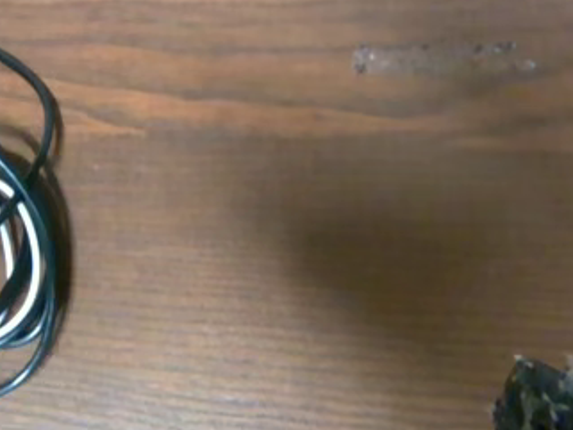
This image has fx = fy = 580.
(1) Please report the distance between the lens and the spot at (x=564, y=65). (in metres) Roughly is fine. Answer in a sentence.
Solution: The spot at (x=564, y=65) sits 0.29 metres from the camera.
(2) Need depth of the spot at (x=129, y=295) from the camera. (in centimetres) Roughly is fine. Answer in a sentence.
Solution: In this image, the depth of the spot at (x=129, y=295) is roughly 25 centimetres.
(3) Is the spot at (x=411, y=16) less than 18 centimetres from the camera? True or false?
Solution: false
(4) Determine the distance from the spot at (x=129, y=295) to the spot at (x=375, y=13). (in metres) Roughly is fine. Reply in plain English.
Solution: Straight-line distance, the spot at (x=129, y=295) to the spot at (x=375, y=13): 0.18 metres.
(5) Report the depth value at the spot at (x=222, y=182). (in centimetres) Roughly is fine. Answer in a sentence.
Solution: In this image, the depth of the spot at (x=222, y=182) is roughly 27 centimetres.
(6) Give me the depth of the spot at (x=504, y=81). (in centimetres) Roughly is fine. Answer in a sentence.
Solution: The camera is separated from the spot at (x=504, y=81) by 28 centimetres.
